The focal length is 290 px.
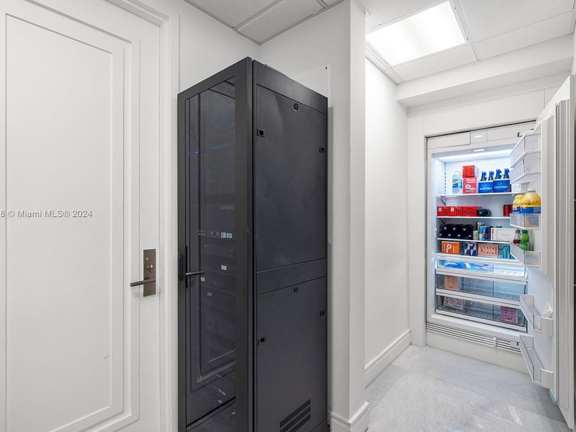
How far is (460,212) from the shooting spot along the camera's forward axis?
309 cm

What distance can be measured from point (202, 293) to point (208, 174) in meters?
0.69

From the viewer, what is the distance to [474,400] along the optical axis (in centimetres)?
218

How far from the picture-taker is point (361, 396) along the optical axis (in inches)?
74.0

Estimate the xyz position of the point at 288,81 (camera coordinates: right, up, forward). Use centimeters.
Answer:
(1, 73, 160)

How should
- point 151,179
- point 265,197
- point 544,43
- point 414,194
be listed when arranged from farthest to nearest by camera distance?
point 414,194 > point 544,43 > point 151,179 > point 265,197

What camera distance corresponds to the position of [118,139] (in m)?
1.61

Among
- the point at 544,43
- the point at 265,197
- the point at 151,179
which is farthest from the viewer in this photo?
the point at 544,43

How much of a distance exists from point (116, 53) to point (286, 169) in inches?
43.6

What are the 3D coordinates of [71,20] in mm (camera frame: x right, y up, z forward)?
(-1059, 959, 1465)

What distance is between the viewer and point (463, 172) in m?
3.09

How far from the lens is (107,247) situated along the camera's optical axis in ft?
5.19

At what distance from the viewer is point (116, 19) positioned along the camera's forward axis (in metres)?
1.59

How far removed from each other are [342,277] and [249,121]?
1066 mm

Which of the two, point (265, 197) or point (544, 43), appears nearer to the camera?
point (265, 197)

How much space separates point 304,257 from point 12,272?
1352 millimetres

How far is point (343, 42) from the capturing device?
179cm

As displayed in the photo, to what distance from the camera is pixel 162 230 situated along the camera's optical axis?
1.77m

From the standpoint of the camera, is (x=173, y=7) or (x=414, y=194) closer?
(x=173, y=7)

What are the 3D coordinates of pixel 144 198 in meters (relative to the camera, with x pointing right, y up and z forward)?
(-0.82, 0.10, 1.70)

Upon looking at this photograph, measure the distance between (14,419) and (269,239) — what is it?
4.45 ft

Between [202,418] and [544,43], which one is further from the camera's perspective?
[544,43]

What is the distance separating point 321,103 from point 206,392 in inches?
71.9
